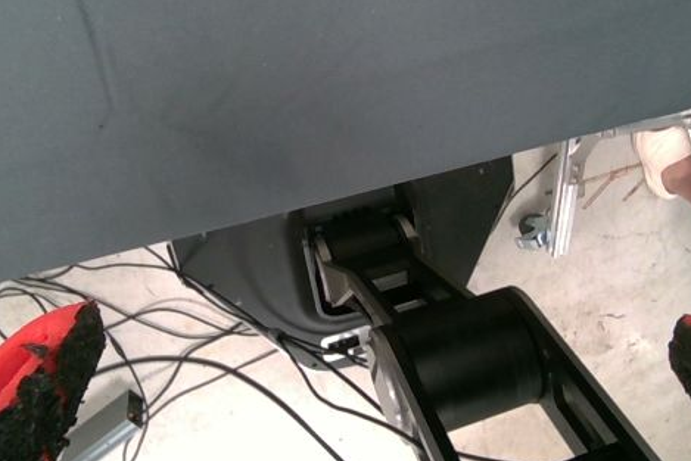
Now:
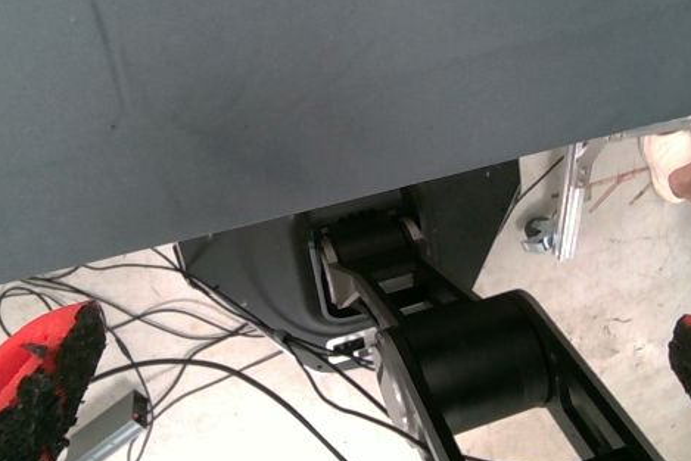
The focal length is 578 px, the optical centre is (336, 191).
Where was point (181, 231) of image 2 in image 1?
[174, 231]
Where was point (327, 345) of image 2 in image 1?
[322, 343]
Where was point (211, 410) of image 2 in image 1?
[206, 409]
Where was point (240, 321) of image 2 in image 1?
[235, 320]
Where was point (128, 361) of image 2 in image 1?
[122, 360]
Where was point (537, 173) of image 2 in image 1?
[530, 170]
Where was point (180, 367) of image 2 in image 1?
[175, 366]
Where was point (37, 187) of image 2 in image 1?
[25, 187]
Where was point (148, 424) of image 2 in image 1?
[143, 424]
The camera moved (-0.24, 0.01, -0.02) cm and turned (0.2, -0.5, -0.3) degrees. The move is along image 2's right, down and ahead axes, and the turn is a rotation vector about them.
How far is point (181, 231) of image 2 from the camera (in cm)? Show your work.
Match in image 1: (174, 231)
Lens distortion: small
With the camera's turn undone = (174, 231) rotated by (-0.2, 0.5, 0.3) degrees = (179, 232)
Disparity in x = 179 - 181 = -2 px, too small to triangulate
Depth by eye ≈ 29.2 cm
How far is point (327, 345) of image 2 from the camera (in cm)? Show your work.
Match in image 1: (322, 343)
Lens distortion: small
With the camera's turn undone = (322, 343) rotated by (-0.2, 0.5, 0.3) degrees = (326, 345)
Disparity in x = 326 - 327 = -1 px, too small to triangulate
Depth by eye ≈ 107.8 cm
